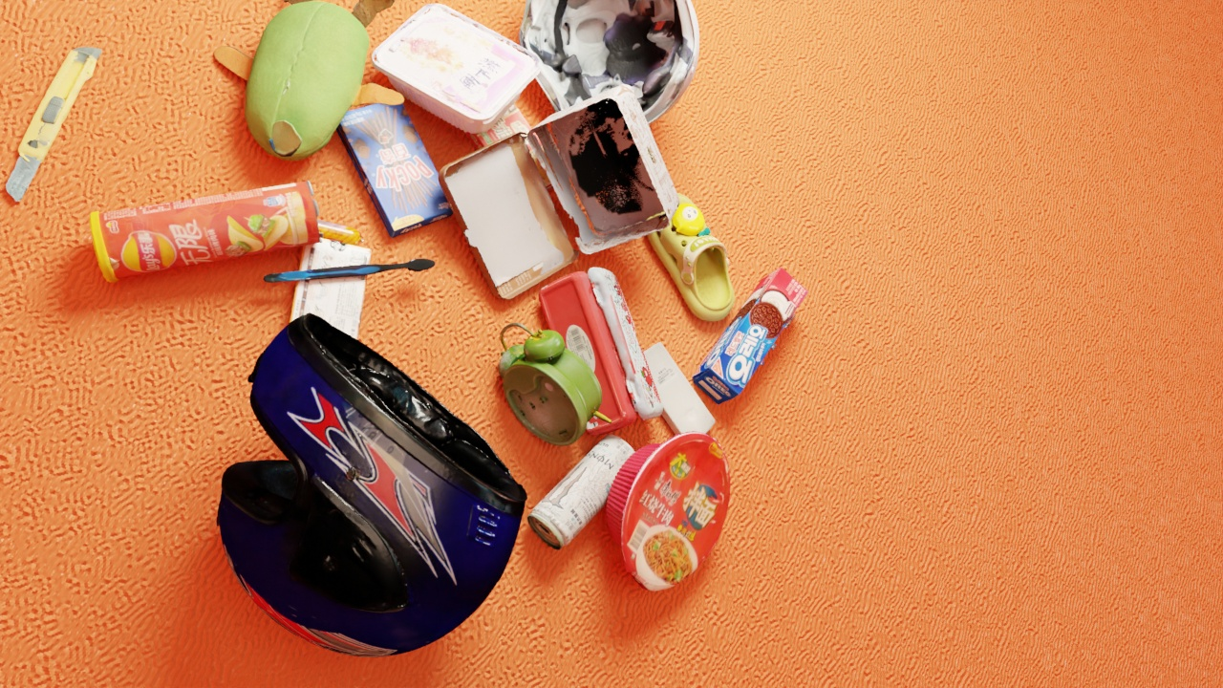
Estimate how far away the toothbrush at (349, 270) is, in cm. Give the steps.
Opposite edges: (263, 278), (435, 263)
Actual span across the line of sight ≈ 19.5 cm
Apparent span = √((435 − 263)² + (278 − 263)²) = 173 px
Focal length ≈ 880 px
Distance = focal length × actual span ÷ apparent span = 880 × 19.5 ÷ 173 = 99.2 cm
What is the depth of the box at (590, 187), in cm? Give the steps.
Opposite edges: (464, 235), (657, 147)
Actual span across the line of sight ≈ 26.3 cm
Apparent span = √((657 − 464)² + (235 − 147)²) = 212 px
Distance = focal length × actual span ÷ apparent span = 880 × 26.3 ÷ 212 = 109.2 cm
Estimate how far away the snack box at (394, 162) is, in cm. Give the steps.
Opposite edges: (362, 106), (423, 225)
Actual span across the line of sight ≈ 16.2 cm
Apparent span = √((423 − 362)² + (225 − 106)²) = 134 px
Distance = focal length × actual span ÷ apparent span = 880 × 16.2 ÷ 134 = 106.4 cm
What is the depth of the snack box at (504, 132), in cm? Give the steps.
Opposite edges: (500, 120), (549, 186)
Actual span across the line of sight ≈ 10.7 cm
Apparent span = √((549 − 500)² + (186 − 120)²) = 82 px
Distance = focal length × actual span ÷ apparent span = 880 × 10.7 ÷ 82 = 114.8 cm
